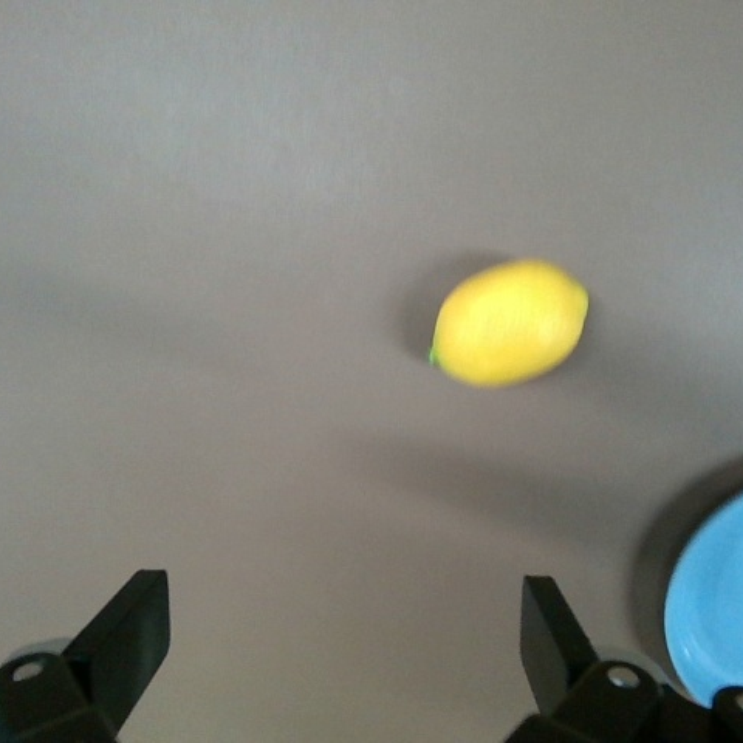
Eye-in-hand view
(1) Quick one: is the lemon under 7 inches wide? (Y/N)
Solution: Y
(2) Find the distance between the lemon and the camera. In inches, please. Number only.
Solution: 12.3
